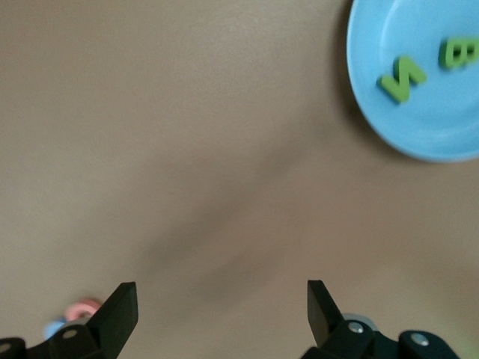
The small green letter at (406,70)'s position minus the fingertip position, in camera axes x right, y down, z forward, units of m: what is it?
(0.154, -0.155, 0.084)

